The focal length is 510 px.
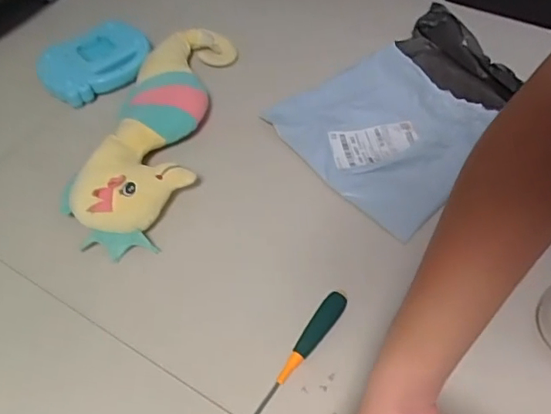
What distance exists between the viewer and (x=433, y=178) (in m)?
0.686

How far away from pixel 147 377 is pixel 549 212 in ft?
1.412

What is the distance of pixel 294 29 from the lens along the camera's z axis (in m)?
1.214

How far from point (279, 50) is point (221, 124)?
0.573 metres

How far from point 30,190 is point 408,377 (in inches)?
23.01

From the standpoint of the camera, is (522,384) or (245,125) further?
(245,125)

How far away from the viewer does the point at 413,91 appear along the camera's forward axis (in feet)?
2.578

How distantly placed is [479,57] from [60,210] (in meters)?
0.670

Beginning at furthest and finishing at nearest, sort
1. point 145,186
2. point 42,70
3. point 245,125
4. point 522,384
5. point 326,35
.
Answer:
point 326,35 > point 42,70 > point 245,125 > point 145,186 > point 522,384

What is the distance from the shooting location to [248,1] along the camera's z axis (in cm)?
114.6

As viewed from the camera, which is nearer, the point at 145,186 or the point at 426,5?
the point at 145,186

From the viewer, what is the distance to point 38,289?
2.060 ft

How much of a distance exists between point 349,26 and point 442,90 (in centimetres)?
47.1

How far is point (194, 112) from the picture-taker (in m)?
0.763

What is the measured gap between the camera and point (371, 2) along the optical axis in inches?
43.12

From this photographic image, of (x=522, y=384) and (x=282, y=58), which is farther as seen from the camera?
(x=282, y=58)

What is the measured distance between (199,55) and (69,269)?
0.430 metres

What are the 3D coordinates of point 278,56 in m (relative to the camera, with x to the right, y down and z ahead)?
(0.007, -0.377, 1.291)

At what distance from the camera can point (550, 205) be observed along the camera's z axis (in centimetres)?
35.7

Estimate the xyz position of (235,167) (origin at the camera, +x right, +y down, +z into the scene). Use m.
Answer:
(-0.057, -0.057, 0.738)

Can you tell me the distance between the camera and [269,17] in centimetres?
118.7

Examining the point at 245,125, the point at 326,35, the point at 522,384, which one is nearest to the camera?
the point at 522,384

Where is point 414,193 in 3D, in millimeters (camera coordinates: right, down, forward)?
(186, -18, 686)
